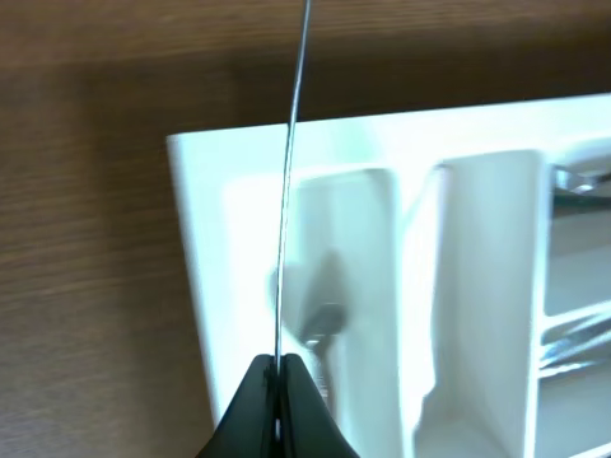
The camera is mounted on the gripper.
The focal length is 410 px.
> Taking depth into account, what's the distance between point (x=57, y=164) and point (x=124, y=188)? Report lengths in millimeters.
30 millimeters
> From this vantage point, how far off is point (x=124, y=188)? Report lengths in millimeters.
190 millimeters
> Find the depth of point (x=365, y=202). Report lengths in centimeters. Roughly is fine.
19 centimeters
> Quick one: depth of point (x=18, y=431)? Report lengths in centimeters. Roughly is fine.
19 centimeters
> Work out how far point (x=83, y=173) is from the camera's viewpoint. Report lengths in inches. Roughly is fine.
7 inches
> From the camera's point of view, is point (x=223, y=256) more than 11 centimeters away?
yes
